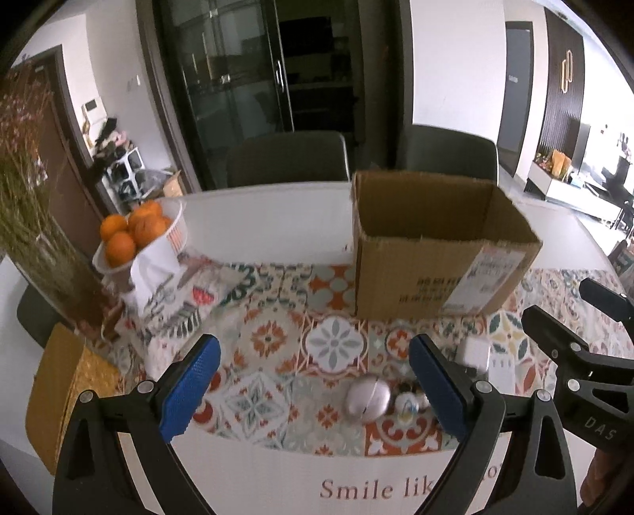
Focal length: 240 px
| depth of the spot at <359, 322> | 0.340 meters |
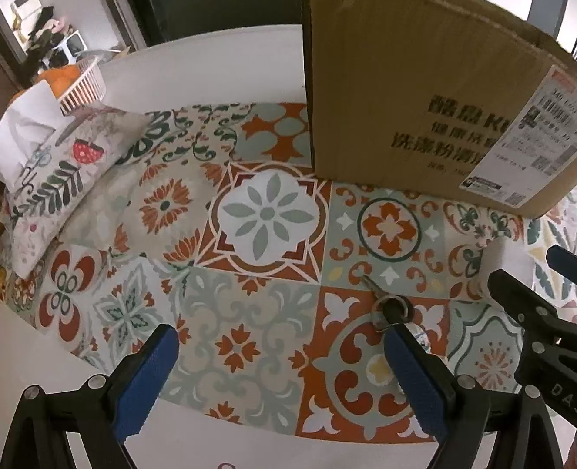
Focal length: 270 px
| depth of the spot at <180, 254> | 0.195 meters |
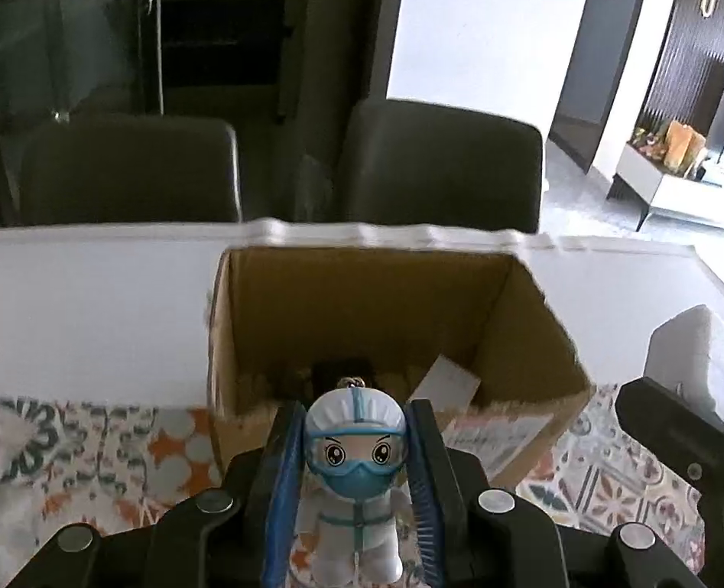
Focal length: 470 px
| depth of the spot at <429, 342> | 0.433 meters |
